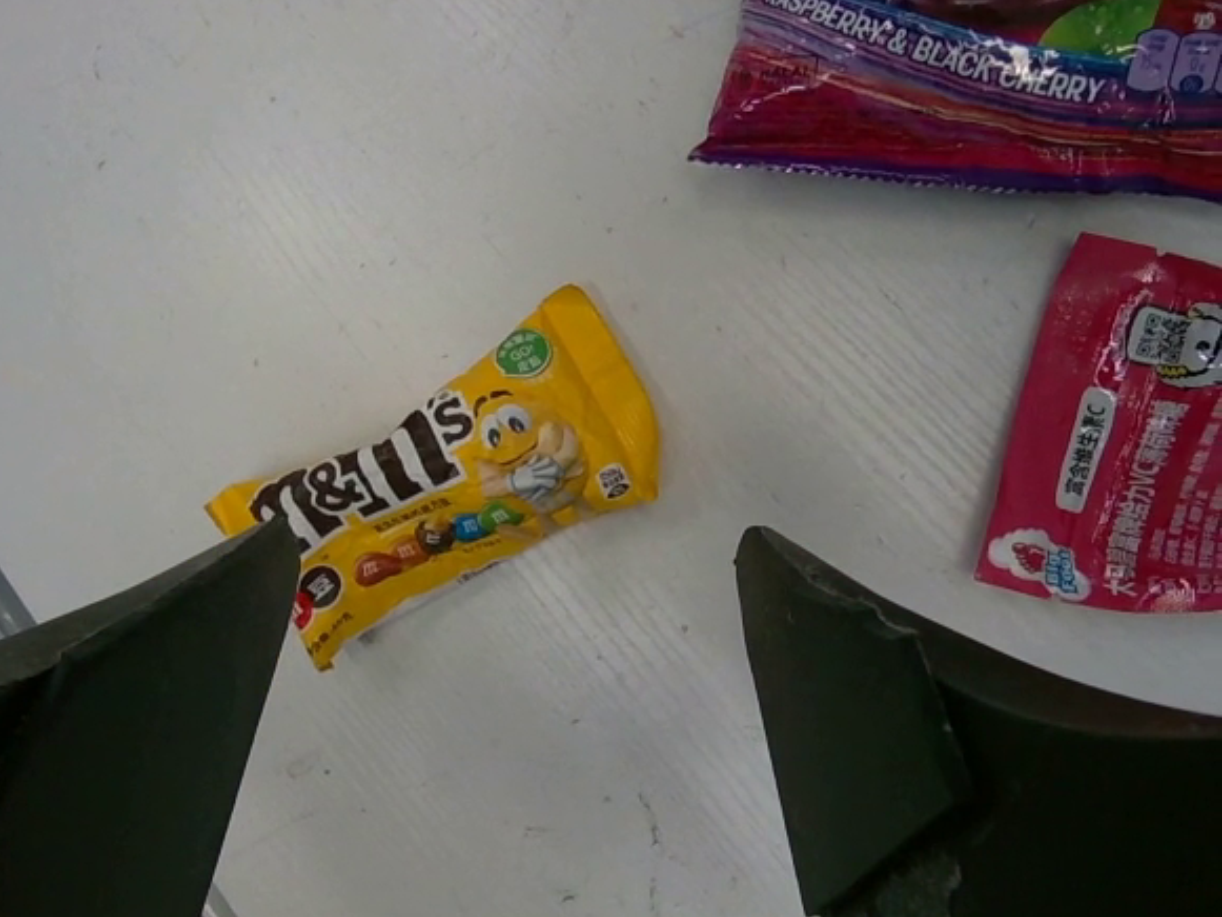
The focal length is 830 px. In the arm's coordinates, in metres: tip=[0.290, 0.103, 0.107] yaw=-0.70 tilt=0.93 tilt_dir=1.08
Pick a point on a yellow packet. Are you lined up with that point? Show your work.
Yellow packet: pixel (541, 440)
Where the gripper would land if it went straight down: (606, 518)
Gap right in the picture ≈ -0.016 m
Gap up in the picture ≈ 0.021 m
Picture right, in the arm's axes = (cos(yaw), sin(yaw)) = (cos(-0.70), sin(-0.70)) = (0.765, -0.644)
Picture up, in the arm's axes = (-sin(yaw), cos(yaw)) = (0.644, 0.765)
Move = gap right · picture right + gap up · picture up = -0.016 · (0.765, -0.644) + 0.021 · (0.644, 0.765) = (0.001, 0.026) m
Goal = tip + move = (0.290, 0.103) + (0.001, 0.026) = (0.291, 0.129) m
Length of the move = √(0.001² + 0.026²) = 0.026 m
Lined up (within 0.02 m)? 0.026 ≥ 0.02, so no
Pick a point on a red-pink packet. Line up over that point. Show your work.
Red-pink packet: pixel (1107, 516)
Where the gripper would land if it went straight down: (606, 518)
Gap right in the picture ≈ 0.124 m
Gap up in the picture ≈ 0.003 m
Picture right, in the arm's axes = (cos(yaw), sin(yaw)) = (cos(-0.70), sin(-0.70)) = (0.765, -0.644)
Picture up, in the arm's axes = (-sin(yaw), cos(yaw)) = (0.644, 0.765)
Move = gap right · picture right + gap up · picture up = 0.124 · (0.765, -0.644) + 0.003 · (0.644, 0.765) = (0.097, -0.078) m
Goal = tip + move = (0.290, 0.103) + (0.097, -0.078) = (0.387, 0.025) m
Length of the move = √(0.097² + (-0.078)²) = 0.124 m
Lined up before the move (within 0.02 m)? 0.124 ≥ 0.02, so no
